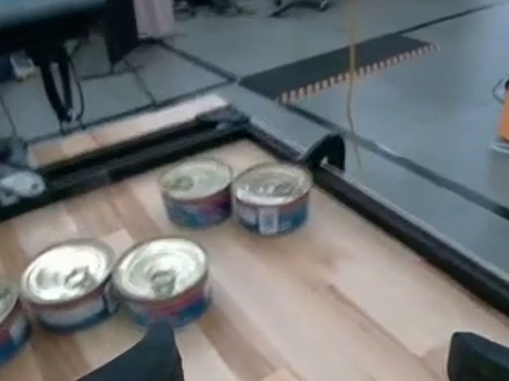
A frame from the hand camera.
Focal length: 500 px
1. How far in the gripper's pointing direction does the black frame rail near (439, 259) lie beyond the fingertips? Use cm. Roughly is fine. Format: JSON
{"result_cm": 36}
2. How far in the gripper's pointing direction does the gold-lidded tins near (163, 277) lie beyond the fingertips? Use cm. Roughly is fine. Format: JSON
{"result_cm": 31}
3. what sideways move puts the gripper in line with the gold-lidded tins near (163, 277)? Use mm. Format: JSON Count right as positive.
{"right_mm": -112}
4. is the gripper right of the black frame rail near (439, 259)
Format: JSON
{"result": false}
